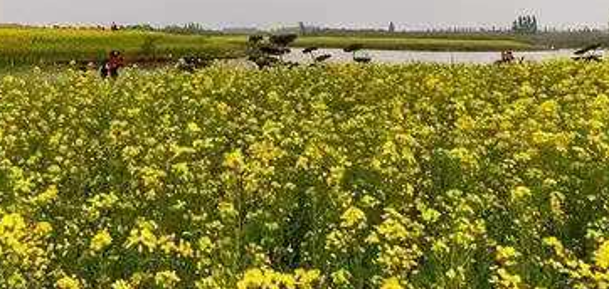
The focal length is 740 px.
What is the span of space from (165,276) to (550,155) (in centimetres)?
751

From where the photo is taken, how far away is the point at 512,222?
8.82 metres

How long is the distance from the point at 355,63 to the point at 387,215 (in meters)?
22.8

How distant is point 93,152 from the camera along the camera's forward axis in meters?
11.5

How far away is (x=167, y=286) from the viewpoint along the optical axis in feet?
17.7

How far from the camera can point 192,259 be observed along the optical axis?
7.03 meters

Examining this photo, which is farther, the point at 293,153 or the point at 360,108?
the point at 360,108

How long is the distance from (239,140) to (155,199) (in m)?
3.59

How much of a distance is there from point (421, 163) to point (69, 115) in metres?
7.03

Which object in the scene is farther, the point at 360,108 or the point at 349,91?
the point at 349,91

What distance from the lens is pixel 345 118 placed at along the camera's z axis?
622 inches

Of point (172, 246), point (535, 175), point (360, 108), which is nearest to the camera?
point (172, 246)

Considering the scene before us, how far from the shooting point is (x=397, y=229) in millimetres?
6460

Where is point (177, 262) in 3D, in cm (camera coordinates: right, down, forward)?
(-118, 110, 682)

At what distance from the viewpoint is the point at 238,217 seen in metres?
7.41

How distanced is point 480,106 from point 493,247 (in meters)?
9.23

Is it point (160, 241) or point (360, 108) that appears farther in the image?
point (360, 108)

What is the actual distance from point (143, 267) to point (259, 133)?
621 cm

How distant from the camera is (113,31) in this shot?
54.9 meters

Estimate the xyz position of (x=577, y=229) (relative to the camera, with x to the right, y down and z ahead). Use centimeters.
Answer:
(318, 99, 916)

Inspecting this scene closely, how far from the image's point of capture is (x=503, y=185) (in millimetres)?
9969

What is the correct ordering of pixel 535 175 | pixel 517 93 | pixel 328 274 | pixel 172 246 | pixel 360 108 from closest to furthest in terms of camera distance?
pixel 172 246
pixel 328 274
pixel 535 175
pixel 360 108
pixel 517 93

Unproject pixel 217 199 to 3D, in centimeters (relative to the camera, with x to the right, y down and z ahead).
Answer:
(-97, 61, 822)
